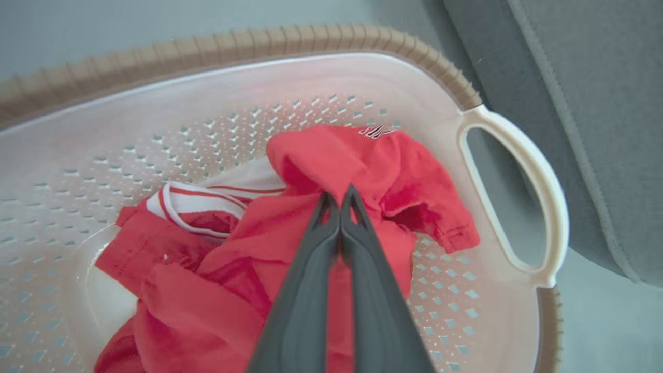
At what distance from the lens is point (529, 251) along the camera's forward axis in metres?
0.331

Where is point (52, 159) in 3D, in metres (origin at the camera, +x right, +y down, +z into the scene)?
(-0.108, -0.008, 0.093)

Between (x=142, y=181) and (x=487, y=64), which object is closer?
(x=142, y=181)

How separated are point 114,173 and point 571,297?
54.5 cm

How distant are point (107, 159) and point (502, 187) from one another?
393mm

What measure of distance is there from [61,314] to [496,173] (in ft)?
1.400

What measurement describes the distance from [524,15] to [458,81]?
166mm

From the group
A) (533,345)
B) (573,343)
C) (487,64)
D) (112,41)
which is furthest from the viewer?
(573,343)

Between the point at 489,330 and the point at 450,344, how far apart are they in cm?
3.0

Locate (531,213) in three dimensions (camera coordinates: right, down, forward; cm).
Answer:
(27.9, 4.7, 34.4)

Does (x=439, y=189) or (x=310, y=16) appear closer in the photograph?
(x=439, y=189)

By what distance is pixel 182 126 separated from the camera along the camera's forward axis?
116mm

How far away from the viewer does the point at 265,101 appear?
125mm

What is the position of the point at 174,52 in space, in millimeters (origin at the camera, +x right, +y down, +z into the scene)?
(-52, -42, 82)

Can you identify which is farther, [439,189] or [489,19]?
[489,19]

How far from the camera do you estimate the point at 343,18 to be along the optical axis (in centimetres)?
26.0

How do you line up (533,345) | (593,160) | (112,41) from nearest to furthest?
(533,345) < (112,41) < (593,160)

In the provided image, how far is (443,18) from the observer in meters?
0.329

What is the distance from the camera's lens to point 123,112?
0.094 meters

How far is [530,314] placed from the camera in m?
0.136

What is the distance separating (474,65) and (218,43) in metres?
0.309

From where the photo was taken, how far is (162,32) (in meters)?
0.186

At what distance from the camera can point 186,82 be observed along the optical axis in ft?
0.316
